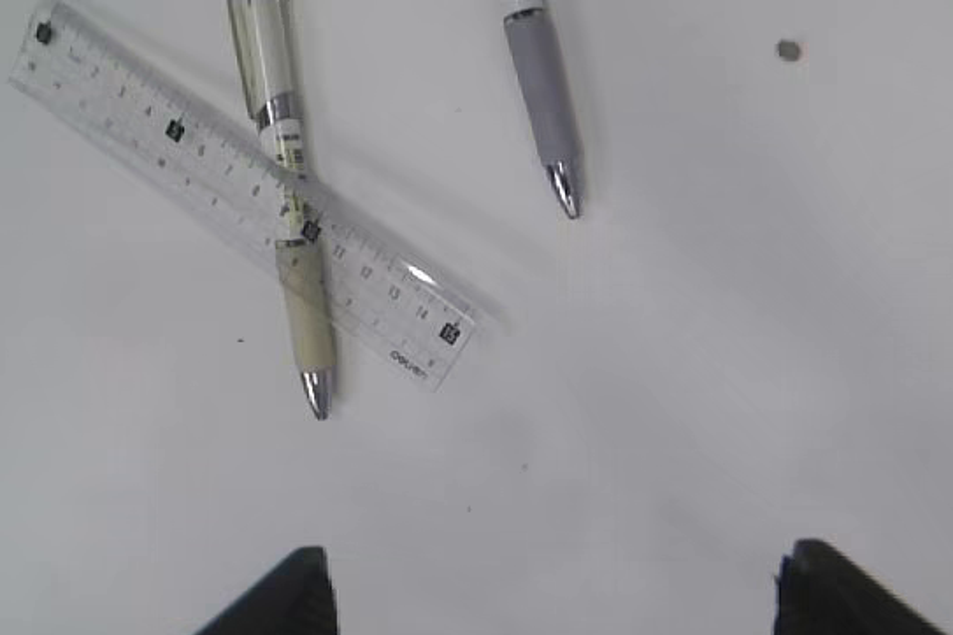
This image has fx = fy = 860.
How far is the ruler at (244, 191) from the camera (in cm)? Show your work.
Physical size ≈ 16.2 cm
Edge pixels: (26, 31), (462, 351)
Size in the image = √((462 - 26)² + (351 - 31)²) = 541 px
Distance = focal length · physical size / size in the image = 860 · 16.2 / 541 = 25.8 cm
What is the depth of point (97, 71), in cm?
25.6
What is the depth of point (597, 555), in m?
0.275
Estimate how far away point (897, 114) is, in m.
0.234
